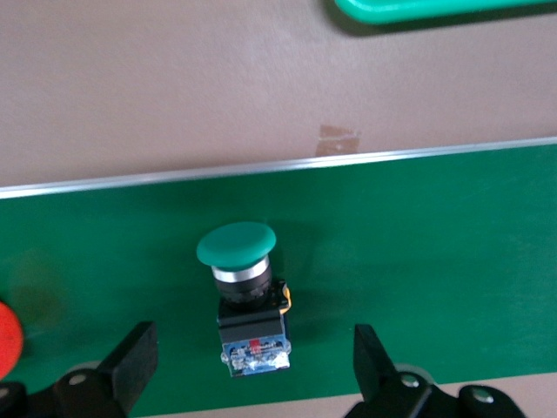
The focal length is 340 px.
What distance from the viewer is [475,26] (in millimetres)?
223

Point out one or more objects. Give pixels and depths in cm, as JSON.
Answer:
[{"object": "green button", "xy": [244, 297], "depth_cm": 16.2}]

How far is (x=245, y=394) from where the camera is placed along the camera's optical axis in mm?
207

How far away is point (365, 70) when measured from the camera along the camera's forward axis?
0.228 m

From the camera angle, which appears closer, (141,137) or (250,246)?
(250,246)

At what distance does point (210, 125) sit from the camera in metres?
0.234

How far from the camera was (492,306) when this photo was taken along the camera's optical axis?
20.1 centimetres

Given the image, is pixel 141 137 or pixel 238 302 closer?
pixel 238 302

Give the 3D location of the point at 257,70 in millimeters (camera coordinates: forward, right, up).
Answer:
(225, -16, 94)

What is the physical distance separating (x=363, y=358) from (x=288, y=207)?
0.081m

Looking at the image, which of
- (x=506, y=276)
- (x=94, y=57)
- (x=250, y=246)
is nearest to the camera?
(x=250, y=246)

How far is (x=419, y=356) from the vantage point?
0.207 metres

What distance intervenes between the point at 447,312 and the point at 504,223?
0.061m

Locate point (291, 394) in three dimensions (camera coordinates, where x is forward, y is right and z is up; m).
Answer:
(0.209, 0.007, -0.115)

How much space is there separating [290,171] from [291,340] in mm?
100

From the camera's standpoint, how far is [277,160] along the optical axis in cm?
24.2

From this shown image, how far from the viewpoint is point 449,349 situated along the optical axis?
8.13 inches

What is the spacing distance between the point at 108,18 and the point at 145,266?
0.524 feet
